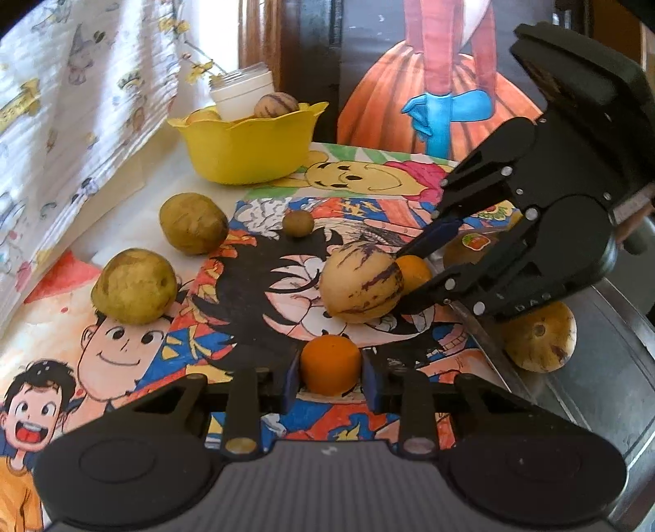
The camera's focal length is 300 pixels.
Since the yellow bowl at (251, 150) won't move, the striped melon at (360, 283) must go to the left in the image to meet it.
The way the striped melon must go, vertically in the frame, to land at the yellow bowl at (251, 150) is up.
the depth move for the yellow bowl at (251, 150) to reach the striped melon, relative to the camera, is closer
